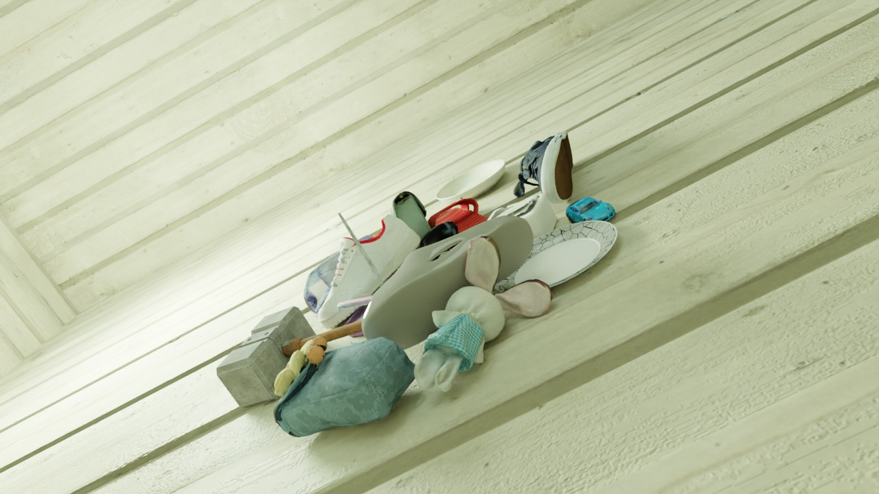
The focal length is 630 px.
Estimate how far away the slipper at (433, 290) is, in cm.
86.2
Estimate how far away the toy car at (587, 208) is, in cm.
98.9
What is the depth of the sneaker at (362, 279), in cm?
113.7
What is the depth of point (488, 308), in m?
0.731
